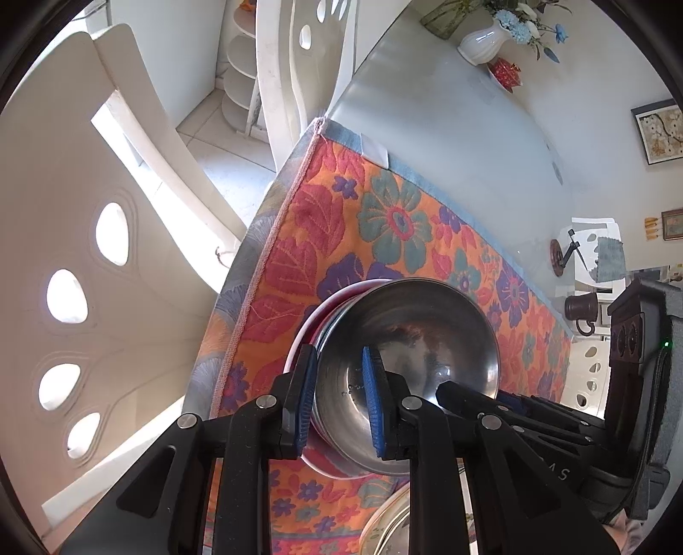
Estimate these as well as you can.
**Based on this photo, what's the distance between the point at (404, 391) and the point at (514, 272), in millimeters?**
380 millimeters.

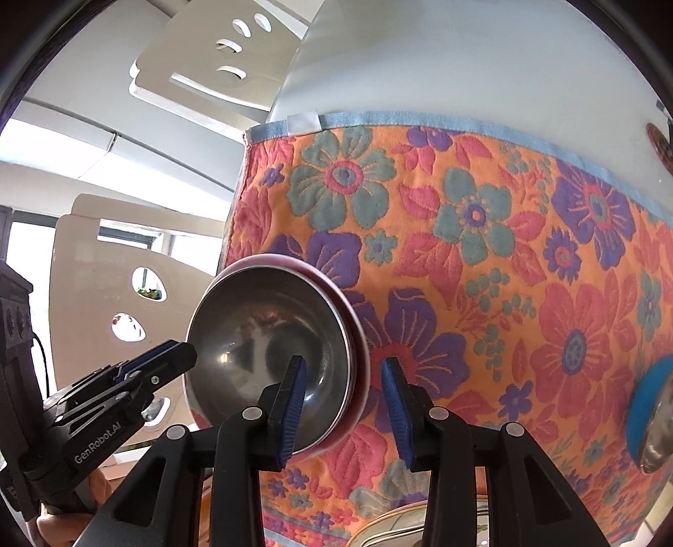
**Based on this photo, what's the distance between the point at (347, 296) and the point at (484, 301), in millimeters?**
105 millimeters.

